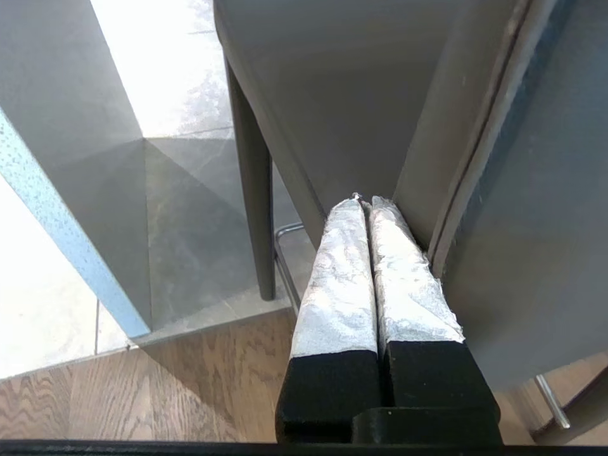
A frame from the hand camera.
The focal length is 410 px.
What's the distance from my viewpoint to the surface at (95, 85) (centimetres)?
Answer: 79.8 cm.
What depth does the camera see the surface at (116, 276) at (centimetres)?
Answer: About 66.5 cm from the camera.
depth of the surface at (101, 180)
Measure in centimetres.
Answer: The surface at (101, 180) sits about 70.0 cm away.
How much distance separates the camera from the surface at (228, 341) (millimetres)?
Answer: Its depth is about 793 mm.
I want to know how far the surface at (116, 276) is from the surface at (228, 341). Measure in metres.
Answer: They're about 0.244 m apart.
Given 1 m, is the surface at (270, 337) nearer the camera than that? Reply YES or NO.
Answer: YES
